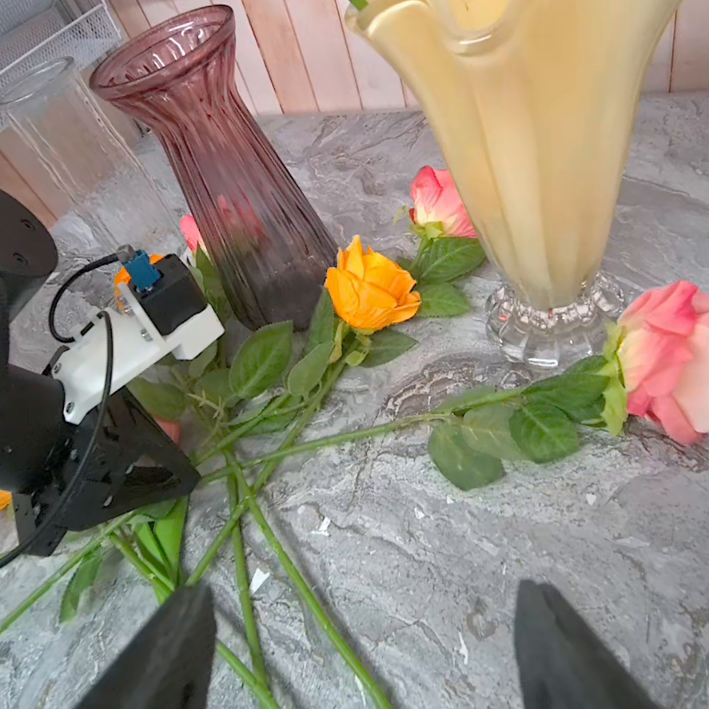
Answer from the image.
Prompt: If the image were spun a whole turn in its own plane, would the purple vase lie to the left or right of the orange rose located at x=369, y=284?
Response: Left.

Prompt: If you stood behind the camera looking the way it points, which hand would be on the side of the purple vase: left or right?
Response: Left.

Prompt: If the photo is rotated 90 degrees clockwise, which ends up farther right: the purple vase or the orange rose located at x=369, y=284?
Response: The purple vase.

